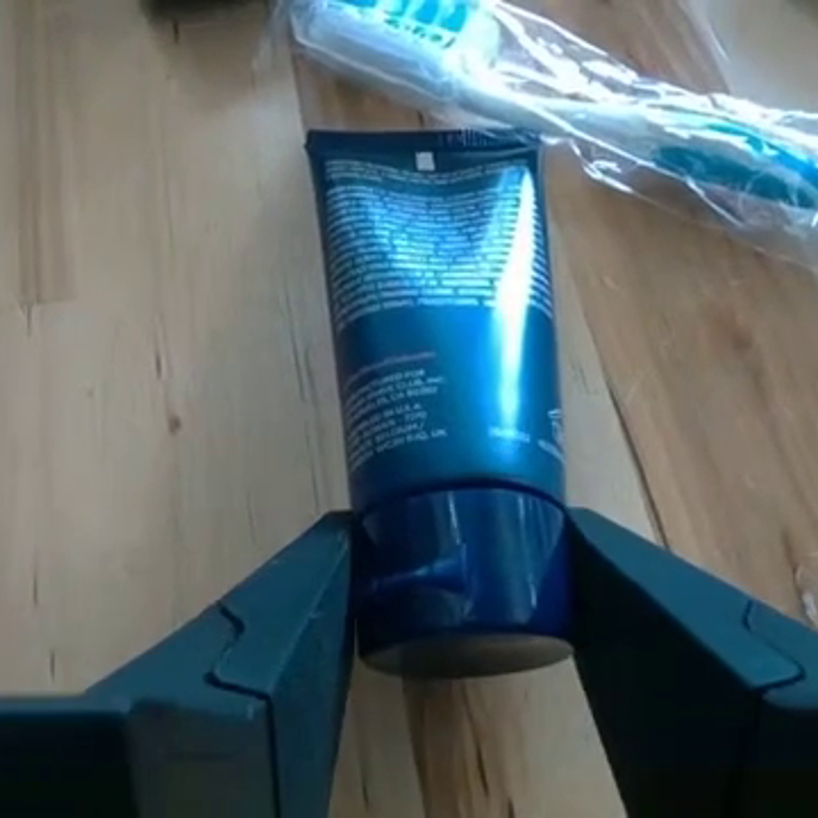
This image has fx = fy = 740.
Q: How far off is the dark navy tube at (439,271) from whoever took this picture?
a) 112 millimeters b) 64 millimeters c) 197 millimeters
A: a
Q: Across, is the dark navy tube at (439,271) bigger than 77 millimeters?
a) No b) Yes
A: a
